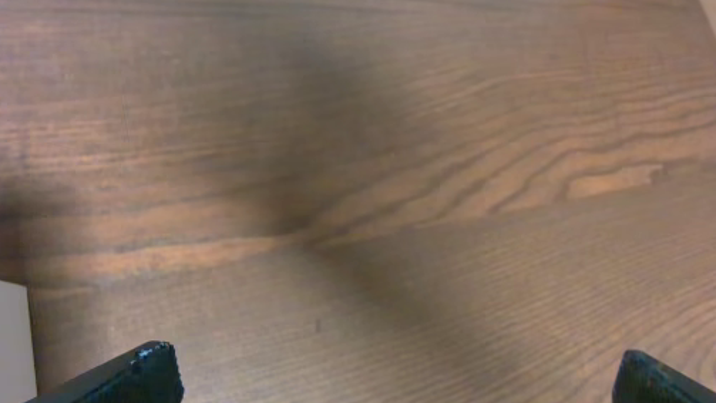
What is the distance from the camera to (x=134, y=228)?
305mm

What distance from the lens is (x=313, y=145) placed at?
1.152 ft

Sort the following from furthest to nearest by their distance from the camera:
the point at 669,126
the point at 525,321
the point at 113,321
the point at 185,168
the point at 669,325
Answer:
the point at 669,126 > the point at 669,325 > the point at 525,321 > the point at 185,168 > the point at 113,321

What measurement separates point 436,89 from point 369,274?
0.171 metres

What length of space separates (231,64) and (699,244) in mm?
443

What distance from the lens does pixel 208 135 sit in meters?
0.335

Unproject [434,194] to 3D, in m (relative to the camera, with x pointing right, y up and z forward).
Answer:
(0.061, 0.005, 0.362)

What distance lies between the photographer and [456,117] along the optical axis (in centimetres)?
38.9

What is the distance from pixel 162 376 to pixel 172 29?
32.2cm

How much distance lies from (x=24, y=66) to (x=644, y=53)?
0.548 meters

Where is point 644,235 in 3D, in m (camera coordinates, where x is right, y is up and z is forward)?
(0.259, -0.031, 0.398)

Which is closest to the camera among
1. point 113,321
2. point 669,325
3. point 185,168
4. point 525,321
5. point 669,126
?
point 113,321

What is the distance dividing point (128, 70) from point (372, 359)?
0.263 meters

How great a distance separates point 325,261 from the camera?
0.326 meters

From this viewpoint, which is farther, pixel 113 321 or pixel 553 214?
pixel 553 214

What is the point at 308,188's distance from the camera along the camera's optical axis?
1.115ft

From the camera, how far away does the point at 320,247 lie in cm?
32.9

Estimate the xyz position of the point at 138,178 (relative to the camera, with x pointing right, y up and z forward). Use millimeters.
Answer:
(-144, 15, 315)

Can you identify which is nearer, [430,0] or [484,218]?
[484,218]

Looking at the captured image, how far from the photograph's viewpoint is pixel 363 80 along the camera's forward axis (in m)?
0.379

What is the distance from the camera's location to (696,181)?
0.434 meters

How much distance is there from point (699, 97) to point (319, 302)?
1.508 feet

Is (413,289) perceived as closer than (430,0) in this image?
Yes
